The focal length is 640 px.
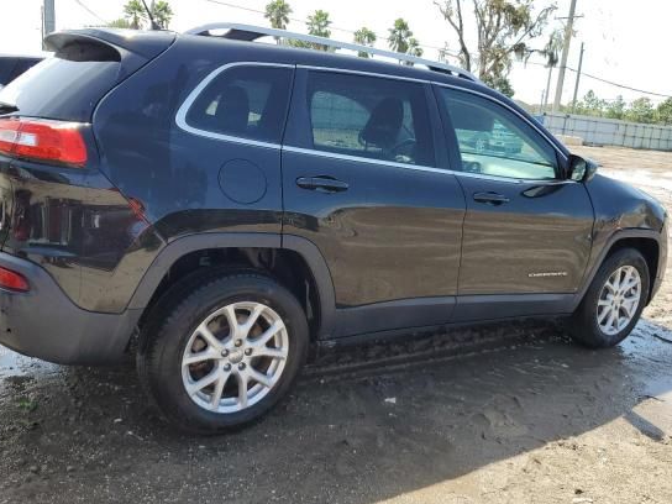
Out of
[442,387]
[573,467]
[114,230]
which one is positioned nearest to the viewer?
[114,230]

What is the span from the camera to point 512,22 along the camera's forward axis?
21.0m

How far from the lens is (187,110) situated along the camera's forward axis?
2821 millimetres

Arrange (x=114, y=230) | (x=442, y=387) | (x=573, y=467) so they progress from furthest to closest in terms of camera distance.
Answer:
1. (x=442, y=387)
2. (x=573, y=467)
3. (x=114, y=230)

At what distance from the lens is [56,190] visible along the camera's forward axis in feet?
8.40

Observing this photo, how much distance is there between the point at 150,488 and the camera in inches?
106

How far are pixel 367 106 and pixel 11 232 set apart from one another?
182 cm

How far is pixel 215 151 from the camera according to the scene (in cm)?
284

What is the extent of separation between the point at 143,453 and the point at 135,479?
188 mm

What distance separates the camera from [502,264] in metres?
3.88

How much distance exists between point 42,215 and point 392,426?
1.96 meters

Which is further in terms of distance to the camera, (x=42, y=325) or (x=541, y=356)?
(x=541, y=356)

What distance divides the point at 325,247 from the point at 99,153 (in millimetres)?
1121

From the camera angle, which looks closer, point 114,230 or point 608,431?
point 114,230

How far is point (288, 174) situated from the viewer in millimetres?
3001

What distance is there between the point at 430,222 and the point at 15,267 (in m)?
2.02

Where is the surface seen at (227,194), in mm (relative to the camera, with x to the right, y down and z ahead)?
(-477, -253, 2834)

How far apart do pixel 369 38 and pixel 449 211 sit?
44.0 metres

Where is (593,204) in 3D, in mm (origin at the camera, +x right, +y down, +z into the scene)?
(1698, -314, 4236)

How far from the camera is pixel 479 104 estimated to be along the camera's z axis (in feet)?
12.6

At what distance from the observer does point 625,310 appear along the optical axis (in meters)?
4.71

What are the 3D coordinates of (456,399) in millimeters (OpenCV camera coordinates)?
(692, 847, 3698)

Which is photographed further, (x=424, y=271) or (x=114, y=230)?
(x=424, y=271)
